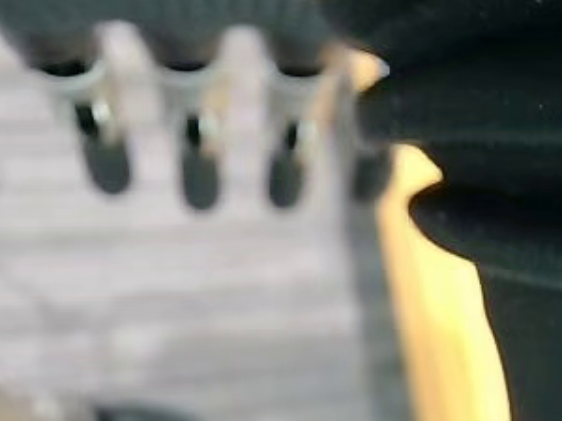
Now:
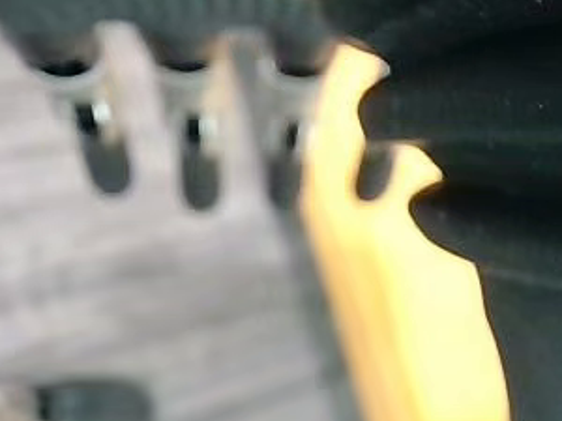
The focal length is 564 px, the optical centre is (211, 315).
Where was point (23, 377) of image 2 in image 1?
[86, 396]
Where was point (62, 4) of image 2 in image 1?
on the gripper
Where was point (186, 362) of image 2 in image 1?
[246, 408]
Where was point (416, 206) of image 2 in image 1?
on the gripper
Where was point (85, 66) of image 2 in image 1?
on the gripper
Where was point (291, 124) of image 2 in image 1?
on the gripper
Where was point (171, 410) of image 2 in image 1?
out of view
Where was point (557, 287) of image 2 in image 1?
on the gripper
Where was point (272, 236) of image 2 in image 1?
[347, 297]
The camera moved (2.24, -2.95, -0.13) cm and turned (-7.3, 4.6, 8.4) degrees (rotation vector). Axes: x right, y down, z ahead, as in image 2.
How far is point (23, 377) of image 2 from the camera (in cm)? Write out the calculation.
Match in image 1: (86, 396)
Lens distortion: small
With the camera's turn undone = (86, 396) rotated by (7.3, -4.6, -8.4) degrees = (48, 346)
Parallax in y = 346 − 377 = -31 px
Pixels from centre = 346 − 315 = 31 px
Depth = (focal length × move down − pixels from centre × move ahead) ÷ parallax = (564 × (-2.95) − 31 × (-0.13)) ÷ (-31) = (-1663.8 − (-4.03)) ÷ (-31) = -1659.77 ÷ (-31) = 53.5 cm
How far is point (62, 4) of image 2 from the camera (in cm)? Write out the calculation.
Match in image 1: it moves with the camera, so can't triangulate
Depth ≈ 9.2 cm
